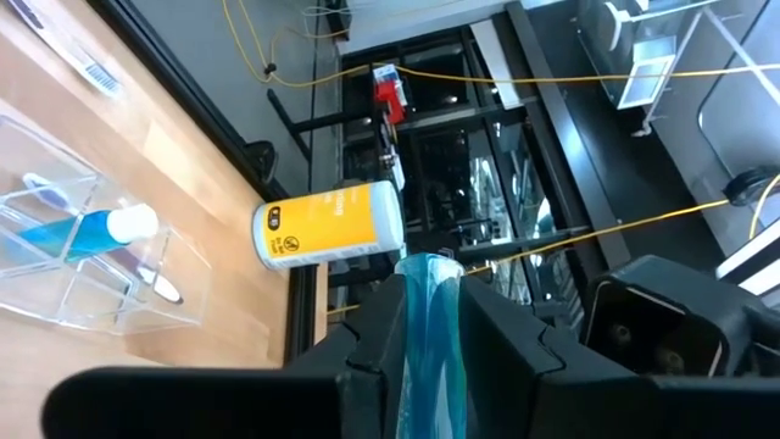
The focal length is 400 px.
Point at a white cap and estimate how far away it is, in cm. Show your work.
Position in the image: (134, 223)
Endpoints: (129, 208), (136, 239)
Span in the image = √((136 − 129)² + (239 − 208)²) = 32 px
Real span ≈ 2.1 cm
Depth = focal length × real span / span in the image = 400 × 2.1 / 32 = 26.2 cm
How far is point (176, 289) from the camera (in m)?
0.419
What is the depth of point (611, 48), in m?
3.436
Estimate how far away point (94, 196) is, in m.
0.341
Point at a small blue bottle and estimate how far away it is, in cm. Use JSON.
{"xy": [110, 227], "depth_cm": 25.9}
